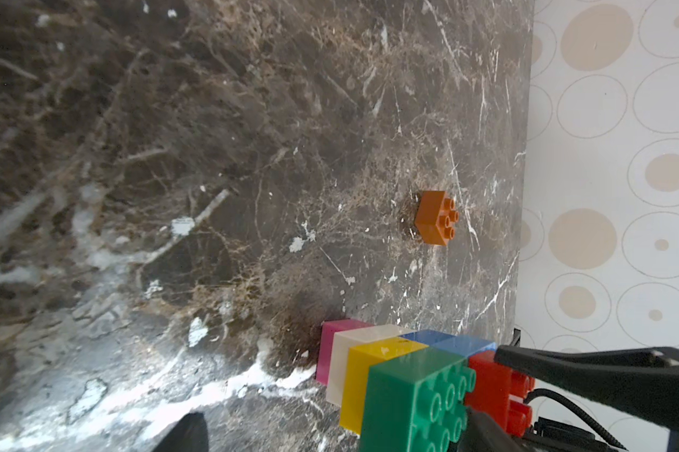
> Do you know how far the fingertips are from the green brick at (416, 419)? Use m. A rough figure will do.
0.05 m.
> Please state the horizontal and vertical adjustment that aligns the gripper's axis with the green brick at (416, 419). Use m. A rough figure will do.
0.03 m to the right and 0.03 m down.
